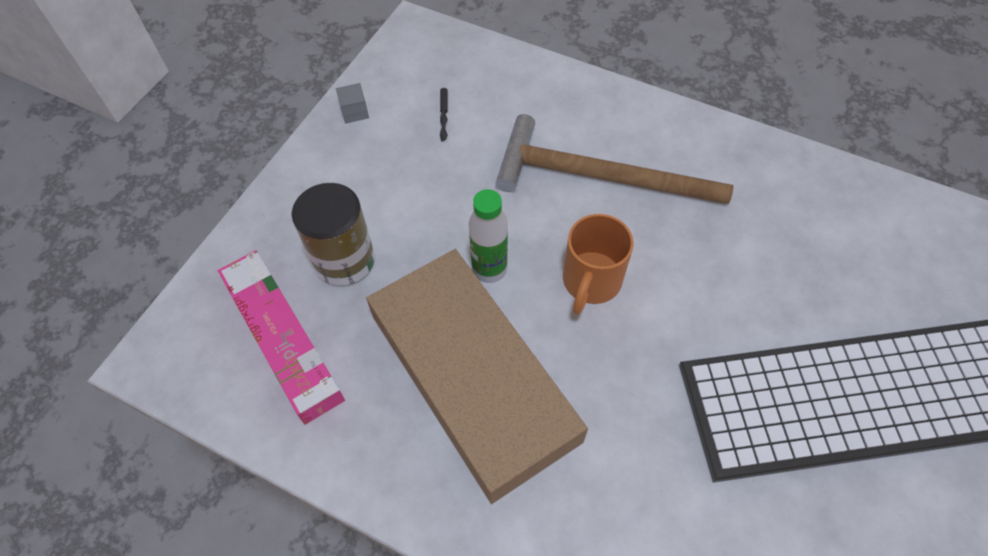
Let me know the depth of the spot at pixel (546,308). [inches] Digits only. Answer: 32.6
Estimate how far from the lens the box at (281,337) is. [inches] Digits only. Answer: 30.5
Where along the depth axis is the mug at (598,250), counting from the camera, in inches? Digits only. Answer: 33.7
I'd like the distance from the camera to the keyboard at (840,400). [inches] Digits only. Answer: 29.6
